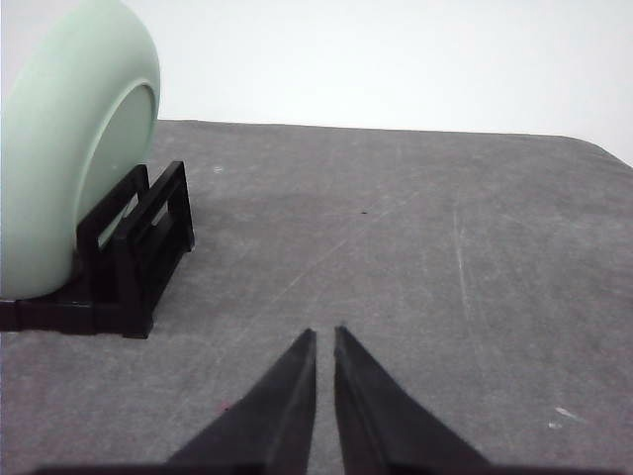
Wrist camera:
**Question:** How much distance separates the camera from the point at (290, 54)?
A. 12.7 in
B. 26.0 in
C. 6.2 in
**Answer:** B

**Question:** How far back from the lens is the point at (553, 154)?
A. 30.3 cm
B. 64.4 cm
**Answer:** B

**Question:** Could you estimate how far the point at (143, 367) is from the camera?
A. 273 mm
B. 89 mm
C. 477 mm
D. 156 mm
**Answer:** A

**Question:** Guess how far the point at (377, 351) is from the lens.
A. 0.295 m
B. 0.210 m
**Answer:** A

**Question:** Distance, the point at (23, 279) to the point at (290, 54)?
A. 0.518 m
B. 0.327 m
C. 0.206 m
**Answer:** A

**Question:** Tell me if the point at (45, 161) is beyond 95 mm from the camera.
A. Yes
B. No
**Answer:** A

